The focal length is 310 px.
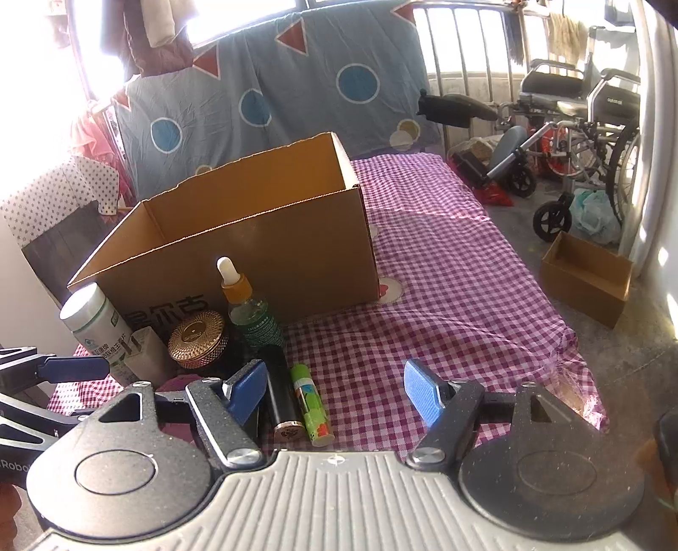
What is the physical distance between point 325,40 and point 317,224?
1.426 metres

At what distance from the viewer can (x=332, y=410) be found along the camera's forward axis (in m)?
0.206

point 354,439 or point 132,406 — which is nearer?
point 132,406

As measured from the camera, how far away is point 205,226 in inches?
16.72

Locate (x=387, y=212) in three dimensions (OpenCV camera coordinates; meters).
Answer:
(0.065, -0.099, 0.397)

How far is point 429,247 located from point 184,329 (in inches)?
9.82

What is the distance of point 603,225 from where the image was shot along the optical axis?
2.660 feet

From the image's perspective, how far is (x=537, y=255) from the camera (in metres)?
0.919

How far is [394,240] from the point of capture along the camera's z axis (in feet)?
1.125

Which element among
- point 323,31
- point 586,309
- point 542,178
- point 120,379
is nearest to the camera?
point 120,379

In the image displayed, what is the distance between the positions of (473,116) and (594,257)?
2.131 feet

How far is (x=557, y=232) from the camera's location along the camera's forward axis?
3.024ft

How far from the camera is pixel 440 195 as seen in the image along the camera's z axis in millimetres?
402

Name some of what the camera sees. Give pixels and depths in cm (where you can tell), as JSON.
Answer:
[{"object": "black tube", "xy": [282, 390], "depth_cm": 20.6}, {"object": "checked tablecloth", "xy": [445, 297], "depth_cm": 26.1}, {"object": "small cardboard box", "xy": [585, 280]}]

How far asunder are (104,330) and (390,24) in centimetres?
158.7

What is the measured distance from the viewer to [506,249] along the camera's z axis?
0.286 metres

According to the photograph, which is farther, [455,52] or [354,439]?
[455,52]

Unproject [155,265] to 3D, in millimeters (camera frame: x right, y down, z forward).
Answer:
(-150, -19, 230)
